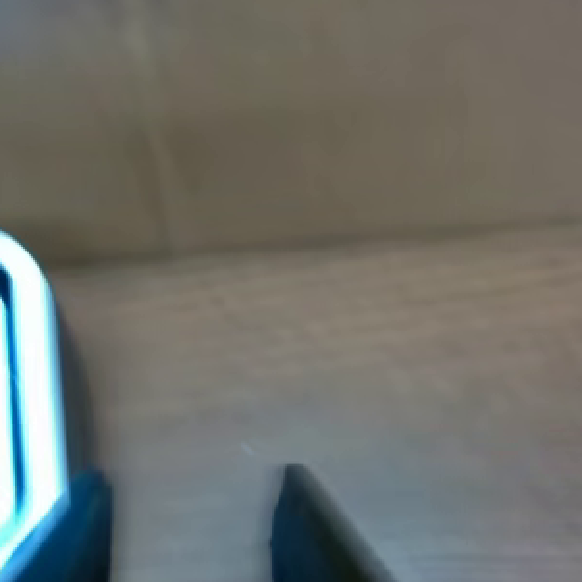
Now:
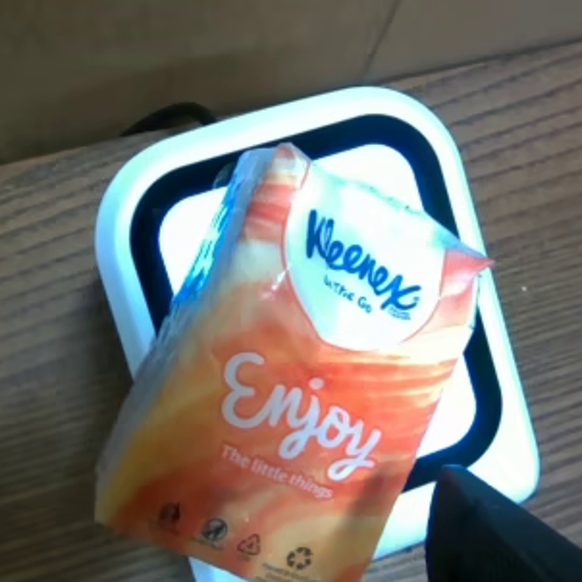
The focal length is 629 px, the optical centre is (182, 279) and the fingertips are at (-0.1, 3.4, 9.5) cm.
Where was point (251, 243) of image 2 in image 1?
out of view
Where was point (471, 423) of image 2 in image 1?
[6, 519]
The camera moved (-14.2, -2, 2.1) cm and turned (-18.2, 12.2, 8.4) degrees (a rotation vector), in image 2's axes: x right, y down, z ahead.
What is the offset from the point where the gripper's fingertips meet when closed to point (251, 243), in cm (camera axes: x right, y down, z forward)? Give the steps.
Same point in image 1: out of view, so can't triangulate
Depth by eye ~ 10.0 cm
Right of the camera = (x - centre x) * depth / focal length = (251 - 182) * 10.0 / 629 = 1.1 cm
Down from the camera = (y - centre y) * depth / focal length = (243 - 279) * 10.0 / 629 = -0.6 cm
From the fingertips = (right, down, depth) - fingertips = (1.1, -0.6, 10.0) - (-0.1, 3.4, 9.5) = (1.2, -4.0, 0.5) cm
Would the fingertips close on that exact spot? no
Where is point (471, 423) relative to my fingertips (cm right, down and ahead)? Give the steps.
Same point in image 1: (6, 519)
Lens distortion: small
Without the rotation = (6, 519) rotated by (18.2, -12.2, -8.4) degrees = (-107, 351)
Parallax in x = -107 - 471 = -578 px
Pixels from centre = -107 - 182 = -289 px
Depth = (focal length * move right - pixels from centre * move ahead) / parallax = (629 * (-14.2) - (-289) * 2.1) / (-578) = (-8931.8 - (-606.9)) / (-578) = -8324.9 / (-578) = 14.4 cm
Right of the camera = (x - centre x) * depth / focal length = (471 - 182) * 14.4 / 629 = 6.6 cm
Down from the camera = (y - centre y) * depth / focal length = (423 - 279) * 14.4 / 629 = 3.3 cm
From the fingertips = (right, down, depth) - fingertips = (6.6, 3.3, 14.4) - (-0.1, 3.4, 9.5) = (6.7, -0.1, 4.9) cm
Would the fingertips close on that exact spot? no
